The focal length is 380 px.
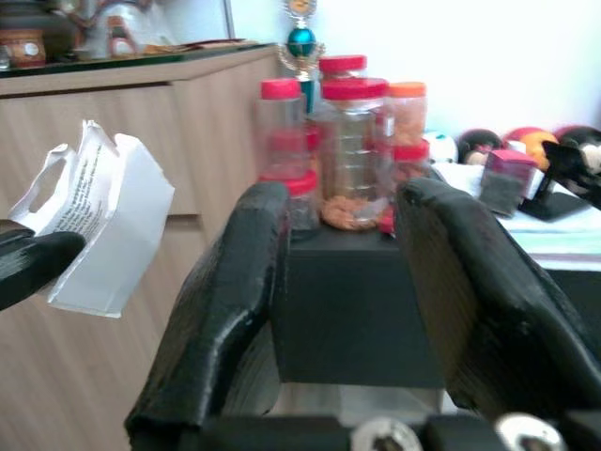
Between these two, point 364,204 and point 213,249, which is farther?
point 364,204

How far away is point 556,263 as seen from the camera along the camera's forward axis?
18.09 inches

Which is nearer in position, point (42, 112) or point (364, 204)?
point (42, 112)

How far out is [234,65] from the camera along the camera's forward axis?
44.3 cm

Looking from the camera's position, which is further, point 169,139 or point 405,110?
point 405,110

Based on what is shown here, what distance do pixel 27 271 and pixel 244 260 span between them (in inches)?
7.18

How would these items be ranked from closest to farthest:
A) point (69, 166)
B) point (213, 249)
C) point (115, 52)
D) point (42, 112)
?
point (213, 249) → point (69, 166) → point (42, 112) → point (115, 52)

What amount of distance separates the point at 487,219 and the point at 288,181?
0.483 meters

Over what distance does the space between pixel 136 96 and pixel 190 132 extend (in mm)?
50

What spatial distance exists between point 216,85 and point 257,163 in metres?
0.166

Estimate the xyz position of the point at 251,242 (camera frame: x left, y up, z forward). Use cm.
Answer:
(0.8, -0.3, 6.4)

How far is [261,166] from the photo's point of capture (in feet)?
1.787

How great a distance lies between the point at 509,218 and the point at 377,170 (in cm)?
19.7

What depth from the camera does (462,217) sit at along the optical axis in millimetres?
68

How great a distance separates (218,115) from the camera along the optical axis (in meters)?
0.394

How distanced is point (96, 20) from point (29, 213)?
1.412 feet

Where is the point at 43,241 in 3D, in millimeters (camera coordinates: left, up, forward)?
(137, -10, 202)

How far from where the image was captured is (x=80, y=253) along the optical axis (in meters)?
0.206

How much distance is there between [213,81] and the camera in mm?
380

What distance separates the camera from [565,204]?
52.2 centimetres

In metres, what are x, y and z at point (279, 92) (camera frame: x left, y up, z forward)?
(0.027, 0.172, 0.503)

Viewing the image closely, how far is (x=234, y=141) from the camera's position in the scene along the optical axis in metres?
0.449

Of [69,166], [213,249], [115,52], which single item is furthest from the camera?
[115,52]
